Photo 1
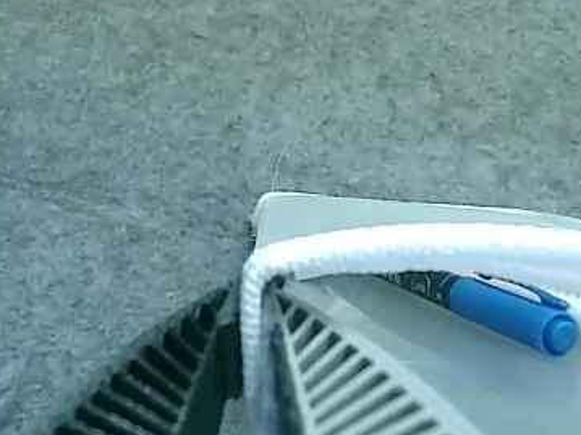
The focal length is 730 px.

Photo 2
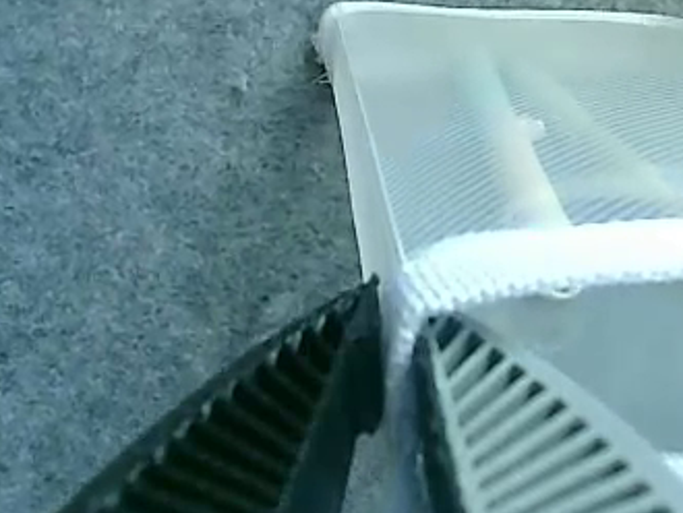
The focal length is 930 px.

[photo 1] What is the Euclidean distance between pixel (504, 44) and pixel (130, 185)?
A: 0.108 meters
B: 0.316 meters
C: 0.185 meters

C

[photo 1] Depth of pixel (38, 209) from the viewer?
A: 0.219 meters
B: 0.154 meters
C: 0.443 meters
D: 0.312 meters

D

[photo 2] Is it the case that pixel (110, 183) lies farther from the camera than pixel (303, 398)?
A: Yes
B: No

A

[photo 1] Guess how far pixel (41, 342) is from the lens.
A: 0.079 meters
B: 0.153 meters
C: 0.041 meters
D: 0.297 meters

D

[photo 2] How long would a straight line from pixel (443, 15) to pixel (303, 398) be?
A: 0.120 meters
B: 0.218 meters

B

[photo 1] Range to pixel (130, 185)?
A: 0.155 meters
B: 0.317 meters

B

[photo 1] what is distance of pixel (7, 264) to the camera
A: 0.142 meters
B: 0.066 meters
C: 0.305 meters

C

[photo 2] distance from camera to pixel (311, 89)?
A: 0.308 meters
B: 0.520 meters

A

